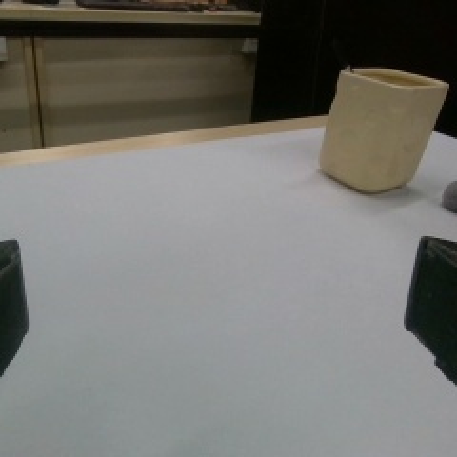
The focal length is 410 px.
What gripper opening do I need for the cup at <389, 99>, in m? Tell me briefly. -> The real width of the cup at <389, 99> is roughly 0.096 meters.
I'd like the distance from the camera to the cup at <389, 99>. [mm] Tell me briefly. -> The cup at <389, 99> has a depth from the camera of 369 millimeters.
